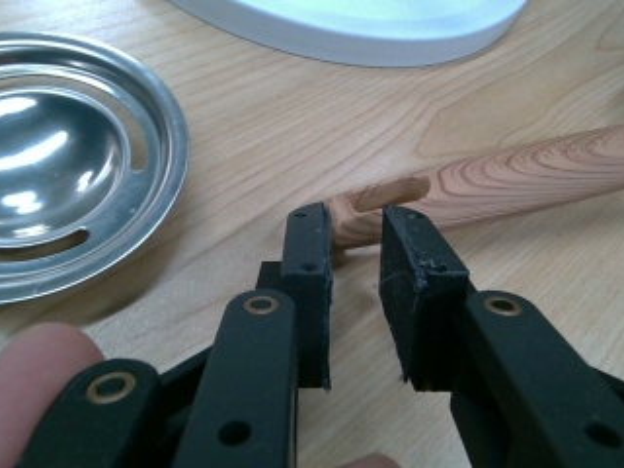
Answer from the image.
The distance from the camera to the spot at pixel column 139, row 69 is 10.9 centimeters.
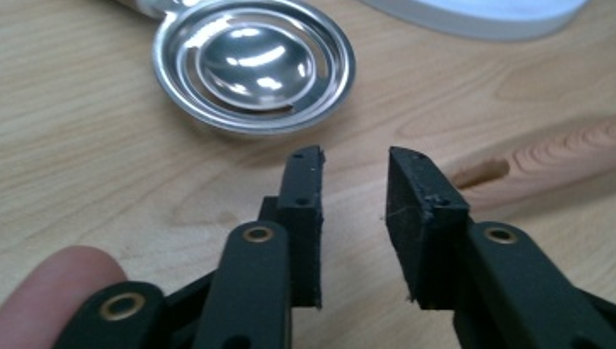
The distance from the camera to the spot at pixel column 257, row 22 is 14.7 centimeters.
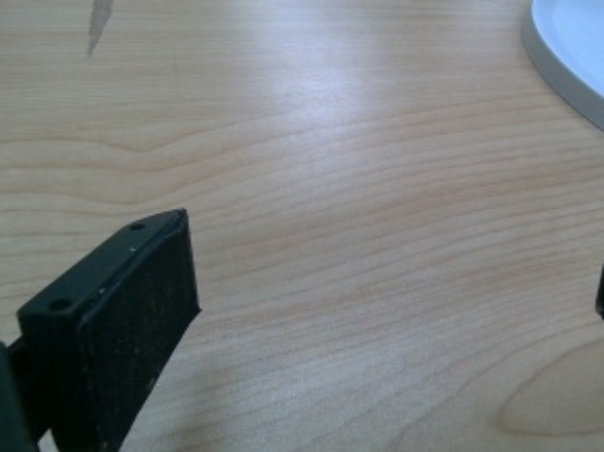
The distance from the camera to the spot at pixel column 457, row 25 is 23.7 centimeters.
